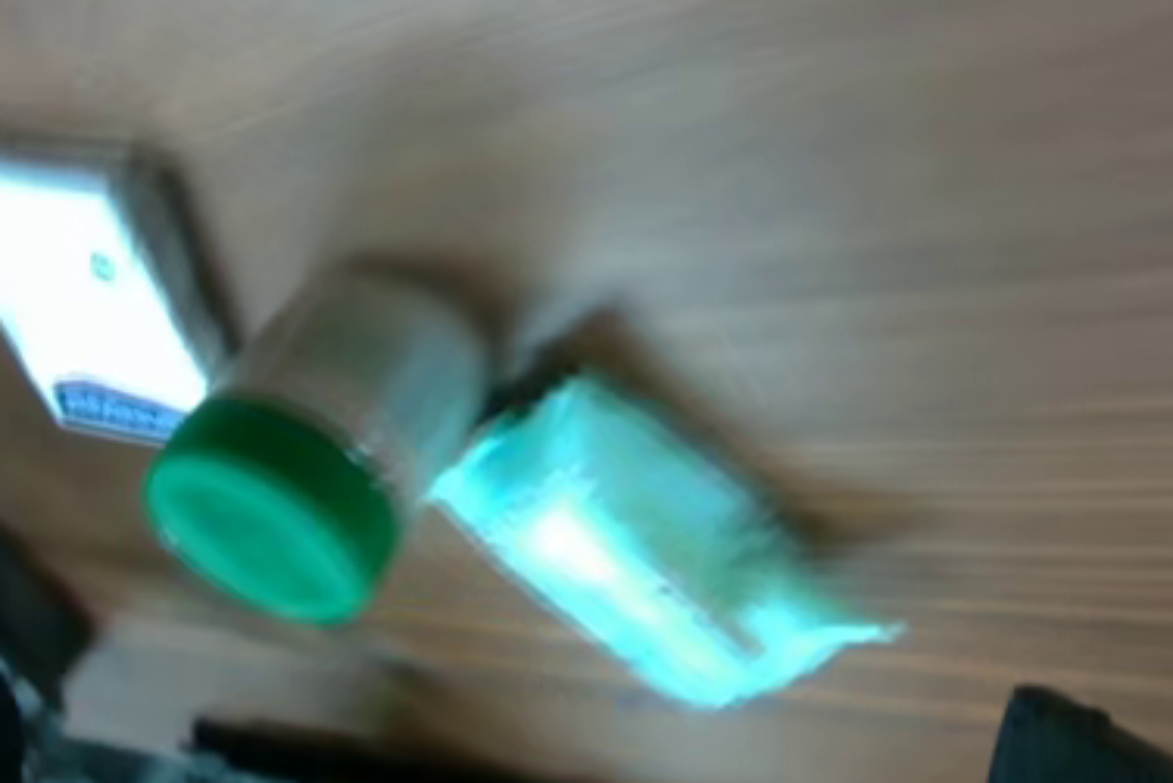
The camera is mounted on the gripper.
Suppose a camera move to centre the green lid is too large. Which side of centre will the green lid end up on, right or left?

right

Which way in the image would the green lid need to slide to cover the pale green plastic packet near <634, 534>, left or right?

right

